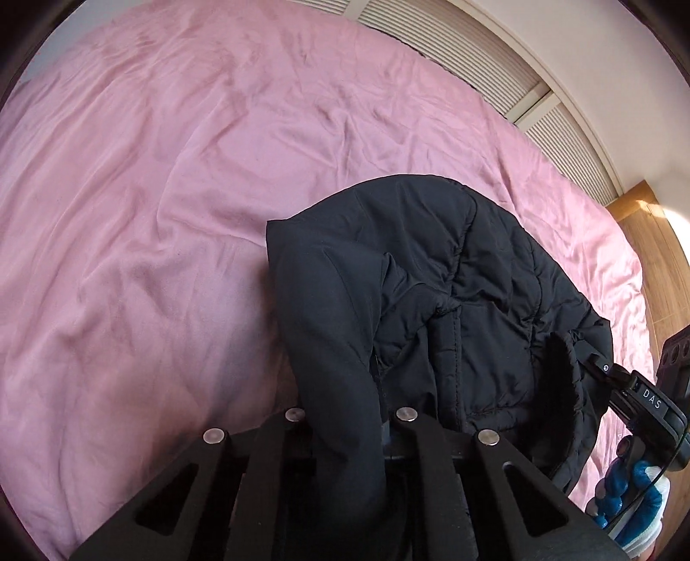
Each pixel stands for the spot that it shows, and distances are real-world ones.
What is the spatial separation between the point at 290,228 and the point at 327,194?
0.261ft

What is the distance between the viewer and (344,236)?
0.415 ft

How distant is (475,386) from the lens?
0.148 metres

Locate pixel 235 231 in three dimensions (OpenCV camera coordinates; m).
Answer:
(-0.063, -0.035, 0.133)

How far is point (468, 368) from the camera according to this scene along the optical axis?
0.150m

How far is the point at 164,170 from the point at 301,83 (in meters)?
0.186

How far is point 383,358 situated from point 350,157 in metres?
0.163

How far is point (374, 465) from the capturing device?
62mm

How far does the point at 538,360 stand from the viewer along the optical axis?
0.555ft

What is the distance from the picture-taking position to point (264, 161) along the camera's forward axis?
0.158 meters

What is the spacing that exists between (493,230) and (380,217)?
9.5 cm

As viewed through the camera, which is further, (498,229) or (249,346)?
(498,229)

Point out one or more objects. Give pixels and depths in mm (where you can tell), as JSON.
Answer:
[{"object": "wrinkled pink sheet", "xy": [194, 194], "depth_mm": 128}, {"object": "black padded jacket", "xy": [431, 293], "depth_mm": 144}, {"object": "slatted headboard", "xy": [474, 51]}]

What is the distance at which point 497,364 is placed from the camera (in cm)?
15.3

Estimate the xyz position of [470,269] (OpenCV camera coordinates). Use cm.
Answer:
(8.3, -1.7, 16.9)

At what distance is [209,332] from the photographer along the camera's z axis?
0.110 meters

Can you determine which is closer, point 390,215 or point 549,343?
point 390,215

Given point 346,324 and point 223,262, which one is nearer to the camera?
point 346,324
